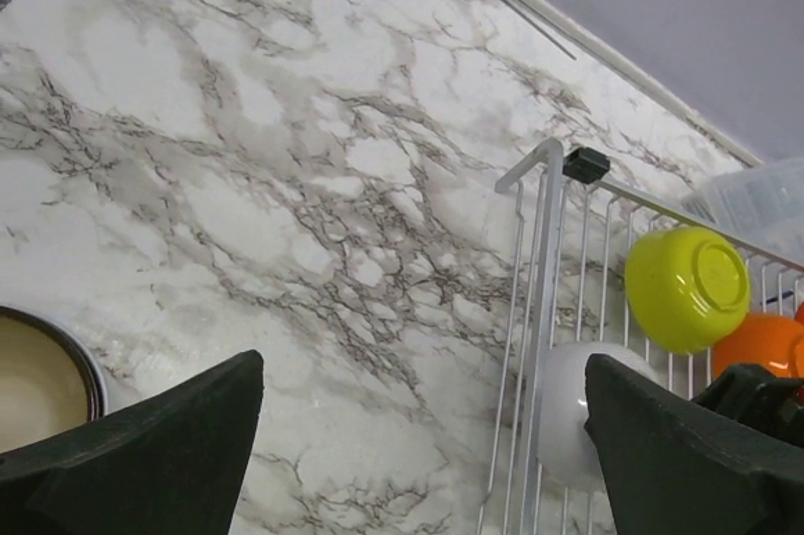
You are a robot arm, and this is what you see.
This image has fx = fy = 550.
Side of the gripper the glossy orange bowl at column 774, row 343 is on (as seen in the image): right
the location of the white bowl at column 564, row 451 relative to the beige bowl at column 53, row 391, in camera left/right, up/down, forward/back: 28 centimeters right, 4 centimeters down and 4 centimeters forward
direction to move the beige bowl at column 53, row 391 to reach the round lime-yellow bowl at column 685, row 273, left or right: right
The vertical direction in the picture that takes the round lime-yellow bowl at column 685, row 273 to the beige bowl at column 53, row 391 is down.
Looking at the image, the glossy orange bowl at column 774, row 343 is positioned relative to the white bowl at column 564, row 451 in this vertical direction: up.
